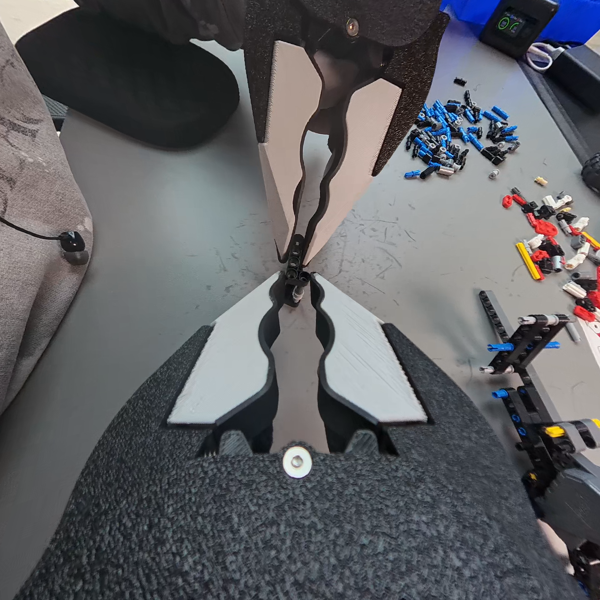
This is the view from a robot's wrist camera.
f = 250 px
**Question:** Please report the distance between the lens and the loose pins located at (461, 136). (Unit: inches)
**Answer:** It's about 11.9 inches away.

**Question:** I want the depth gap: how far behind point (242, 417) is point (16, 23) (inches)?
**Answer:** by 7.1 inches

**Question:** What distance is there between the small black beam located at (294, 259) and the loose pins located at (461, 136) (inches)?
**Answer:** I get 11.7 inches.

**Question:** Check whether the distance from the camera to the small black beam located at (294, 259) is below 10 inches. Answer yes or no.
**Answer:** Yes.

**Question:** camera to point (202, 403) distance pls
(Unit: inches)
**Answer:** Its depth is about 2.6 inches.

